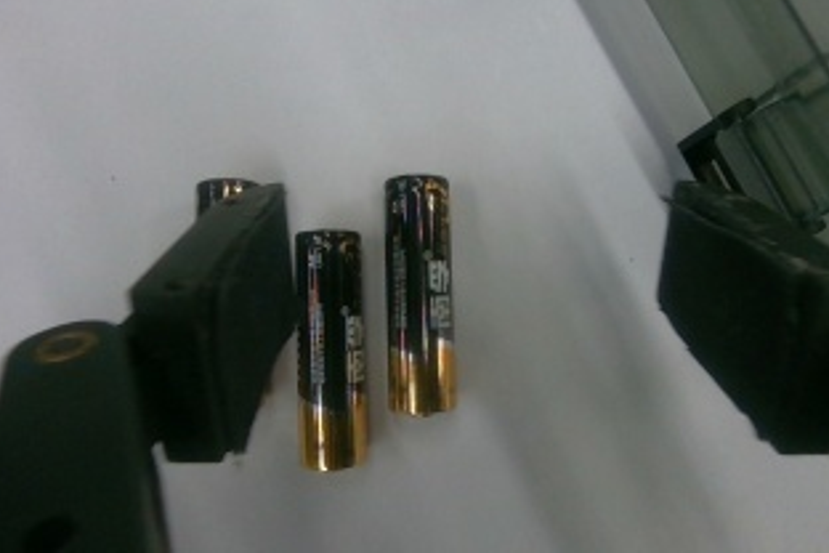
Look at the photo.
The glossy black-and-copper cylindrical battery seen at (328, 248) — how long is it? Use centimetres.
4.8
What distance separates the glossy black-and-copper cylindrical battery seen at (328, 248) from the camera? Use centimetres.
11.8
Jaw opening for the glossy black-and-copper cylindrical battery seen at (328, 248)? Use centimetres.
1.3
